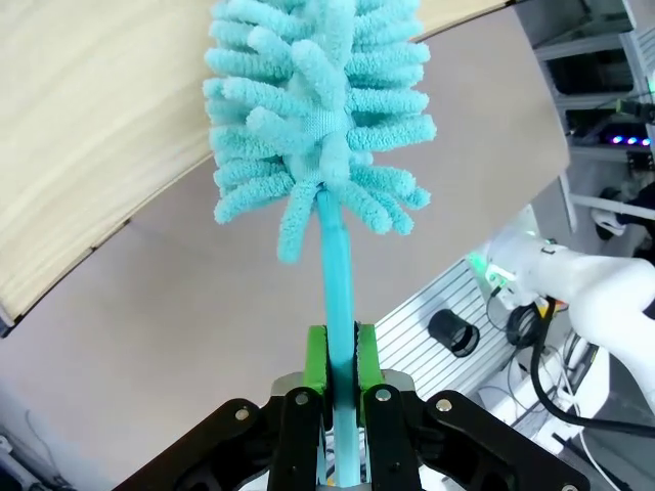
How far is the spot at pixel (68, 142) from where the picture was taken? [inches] 16.8 inches.
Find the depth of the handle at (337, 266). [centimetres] 12.7 centimetres.
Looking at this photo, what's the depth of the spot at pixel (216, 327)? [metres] 0.557 metres.
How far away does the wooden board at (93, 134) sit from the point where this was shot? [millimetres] 437 millimetres.
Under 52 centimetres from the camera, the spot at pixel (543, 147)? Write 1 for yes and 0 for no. 0
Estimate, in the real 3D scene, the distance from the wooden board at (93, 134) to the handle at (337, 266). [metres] 0.491 metres.
